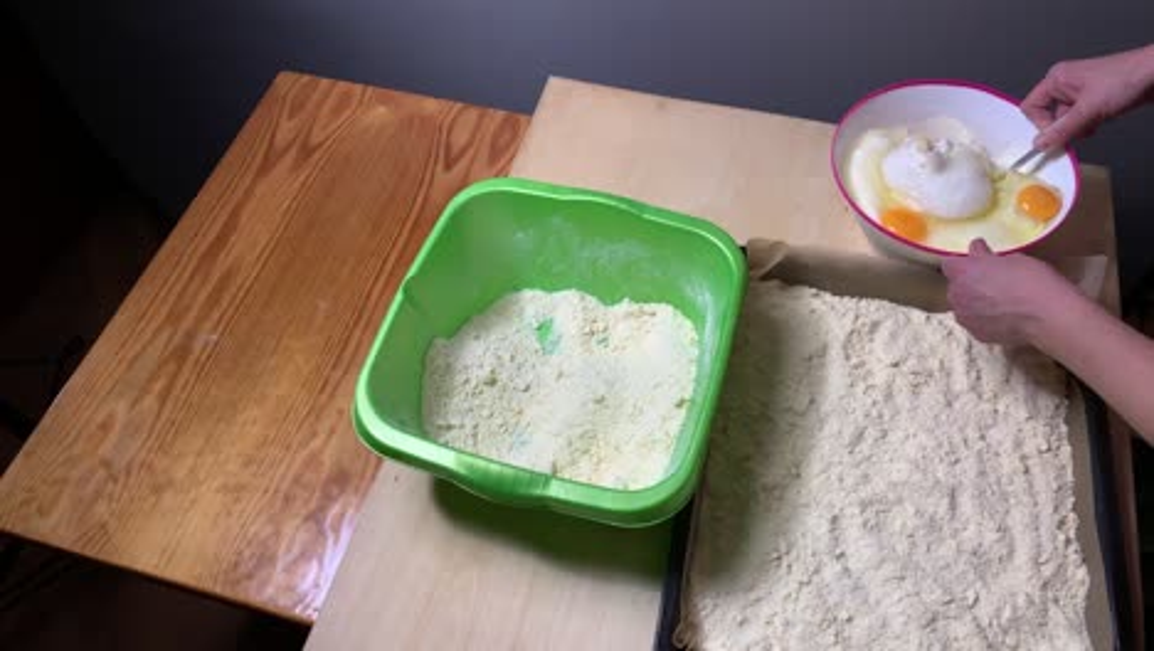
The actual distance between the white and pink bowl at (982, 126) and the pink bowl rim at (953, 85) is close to 42 millimetres.
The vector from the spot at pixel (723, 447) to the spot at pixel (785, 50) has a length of 575 millimetres.
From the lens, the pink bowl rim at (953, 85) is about 952 millimetres away.
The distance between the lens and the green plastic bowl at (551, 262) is 898 millimetres.
